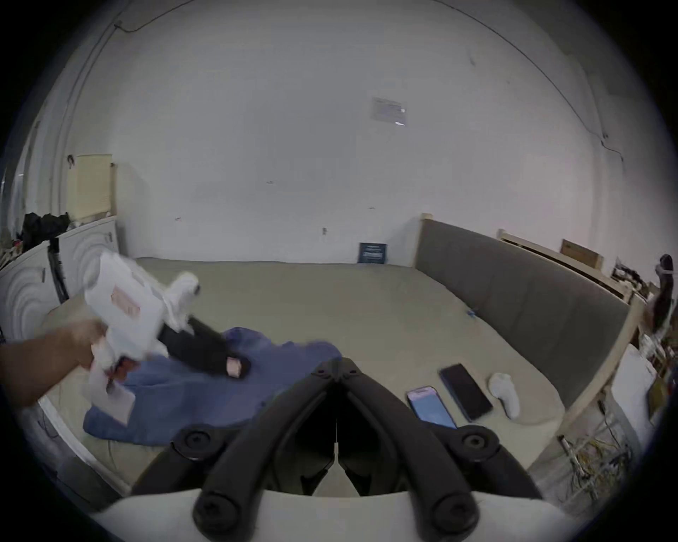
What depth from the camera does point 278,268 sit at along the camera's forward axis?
1038 millimetres

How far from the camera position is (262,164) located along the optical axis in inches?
38.50

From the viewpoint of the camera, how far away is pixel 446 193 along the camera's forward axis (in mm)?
1162

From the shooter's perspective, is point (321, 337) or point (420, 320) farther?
point (420, 320)

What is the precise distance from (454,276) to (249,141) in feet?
4.18

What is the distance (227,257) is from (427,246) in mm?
1195

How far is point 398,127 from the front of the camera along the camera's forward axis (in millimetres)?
982

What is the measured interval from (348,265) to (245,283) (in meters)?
0.58

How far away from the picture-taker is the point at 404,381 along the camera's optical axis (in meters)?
0.40

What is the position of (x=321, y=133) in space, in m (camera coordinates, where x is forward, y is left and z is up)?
(0.958, 0.101, 0.775)

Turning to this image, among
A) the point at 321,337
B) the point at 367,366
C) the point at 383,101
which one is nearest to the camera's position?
the point at 367,366

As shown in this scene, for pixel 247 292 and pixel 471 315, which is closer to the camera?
pixel 471 315

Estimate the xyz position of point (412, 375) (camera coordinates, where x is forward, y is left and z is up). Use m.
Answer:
(0.414, -0.173, -0.247)

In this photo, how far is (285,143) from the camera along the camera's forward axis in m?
0.95

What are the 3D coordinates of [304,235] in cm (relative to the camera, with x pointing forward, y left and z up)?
(115.5, 20.3, 20.9)

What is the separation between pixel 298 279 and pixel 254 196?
1.861 feet

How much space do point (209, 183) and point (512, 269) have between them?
150.2 cm

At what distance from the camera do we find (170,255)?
3.478ft

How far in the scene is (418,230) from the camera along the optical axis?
1.21 m

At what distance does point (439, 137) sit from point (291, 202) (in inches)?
41.38

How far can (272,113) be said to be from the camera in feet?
2.85

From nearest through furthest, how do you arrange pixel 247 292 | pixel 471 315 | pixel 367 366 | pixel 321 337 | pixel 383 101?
pixel 367 366 < pixel 321 337 < pixel 471 315 < pixel 247 292 < pixel 383 101

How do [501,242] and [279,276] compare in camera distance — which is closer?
[501,242]
